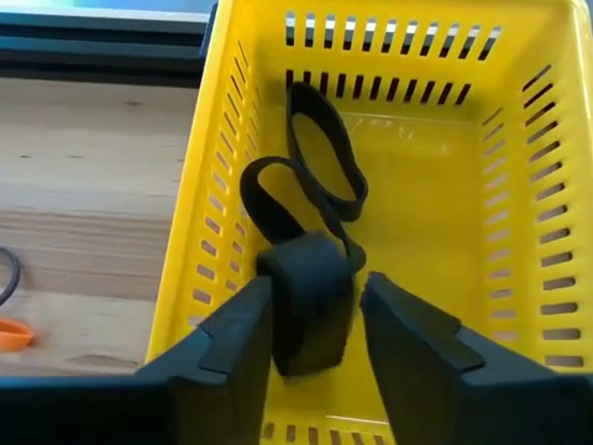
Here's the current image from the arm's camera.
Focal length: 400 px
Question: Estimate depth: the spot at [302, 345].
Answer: about 118 millimetres

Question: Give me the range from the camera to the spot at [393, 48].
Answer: about 148 millimetres

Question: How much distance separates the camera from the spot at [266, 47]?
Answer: about 149 millimetres

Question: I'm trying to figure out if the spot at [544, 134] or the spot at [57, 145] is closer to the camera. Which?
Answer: the spot at [544, 134]

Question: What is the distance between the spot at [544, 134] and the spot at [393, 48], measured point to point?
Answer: about 59 millimetres

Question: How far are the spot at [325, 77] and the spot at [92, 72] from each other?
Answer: about 108 millimetres

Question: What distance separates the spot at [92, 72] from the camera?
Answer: about 180 millimetres

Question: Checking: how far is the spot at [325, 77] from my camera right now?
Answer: about 164 millimetres

